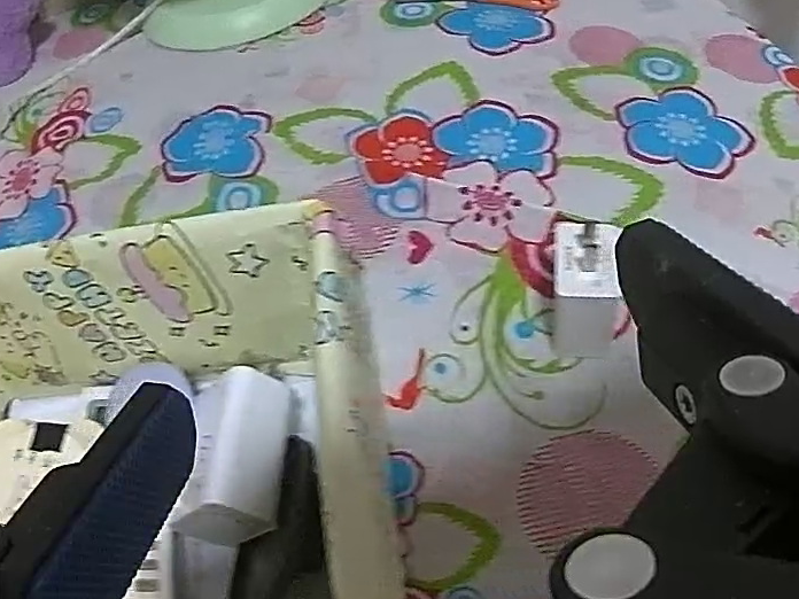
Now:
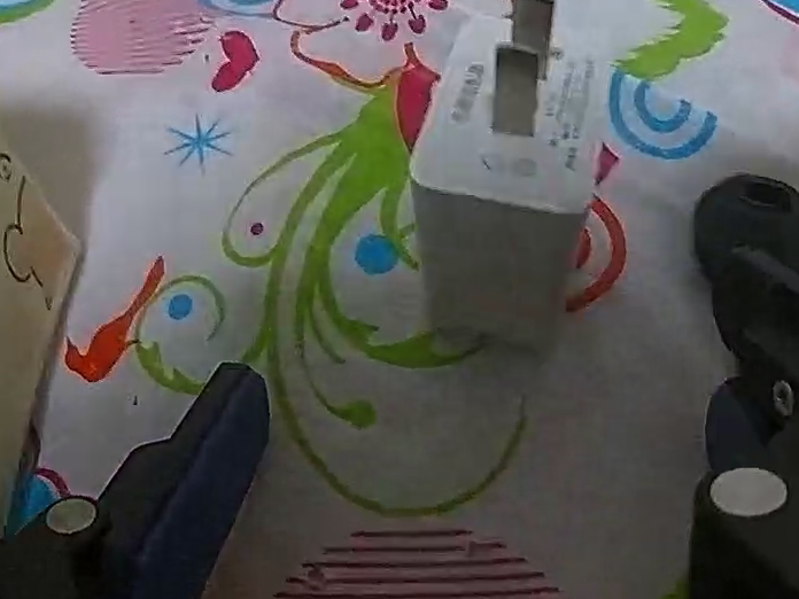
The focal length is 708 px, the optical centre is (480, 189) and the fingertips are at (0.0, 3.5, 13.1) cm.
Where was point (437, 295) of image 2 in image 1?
[563, 342]
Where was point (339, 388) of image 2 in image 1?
[526, 387]
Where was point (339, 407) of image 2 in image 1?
[528, 394]
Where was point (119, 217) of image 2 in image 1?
[390, 333]
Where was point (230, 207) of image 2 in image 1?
[448, 320]
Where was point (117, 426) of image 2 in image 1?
[431, 425]
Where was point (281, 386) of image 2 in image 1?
[501, 391]
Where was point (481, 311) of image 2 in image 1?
[580, 345]
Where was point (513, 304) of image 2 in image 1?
[593, 340]
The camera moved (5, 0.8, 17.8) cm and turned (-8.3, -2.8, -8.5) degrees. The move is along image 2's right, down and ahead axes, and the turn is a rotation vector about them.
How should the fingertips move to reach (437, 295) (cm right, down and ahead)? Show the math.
Same point in image 1: (563, 342)
Lens distortion: small
Corrected for the turn = (563, 342) rotated by (8.3, 2.8, 8.5) degrees = (580, 251)
Parallax in x = 580 - 437 = 143 px
Pixels from centre = 580 - 480 = 100 px
Depth = (focal length * move right - pixels from centre * move ahead) / parallax = (708 * 5 - 100 * 17.8) / 143 = (3540 - 1780) / 143 = 1760 / 143 = 12.3 cm
Right of the camera = (x - centre x) * depth / focal length = (437 - 480) * 12.3 / 708 = -0.7 cm
Down from the camera = (y - centre y) * depth / focal length = (295 - 189) * 12.3 / 708 = 1.8 cm
Offset = (right, down, depth) - fingertips = (-0.7, 1.8, 12.3) - (0.0, 3.5, 13.1) = (-0.7, -1.7, -0.8) cm
Would the fingertips close on that exact spot? maybe
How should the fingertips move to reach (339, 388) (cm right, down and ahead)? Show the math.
Same point in image 1: (526, 387)
Lens distortion: small
Corrected for the turn = (526, 387) rotated by (8.3, 2.8, 8.5) degrees = (537, 288)
Parallax in x = 537 - 339 = 198 px
Pixels from centre = 537 - 480 = 57 px
Depth = (focal length * move right - pixels from centre * move ahead) / parallax = (708 * 5 - 57 * 17.8) / 198 = (3540 - 1014.6) / 198 = 2525.4 / 198 = 12.8 cm
Right of the camera ~ -2.7 cm
Down from the camera ~ 3.8 cm
Offset = (right, down, depth) - fingertips = (-2.7, 3.8, 12.8) - (0.0, 3.5, 13.1) = (-2.7, 0.3, -0.3) cm
Would the fingertips close on that exact spot? maybe
